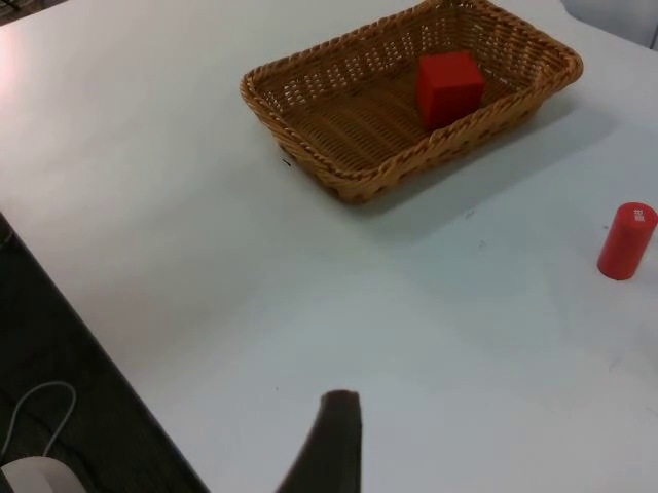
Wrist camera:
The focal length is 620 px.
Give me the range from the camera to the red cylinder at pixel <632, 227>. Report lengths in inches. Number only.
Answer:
18.1
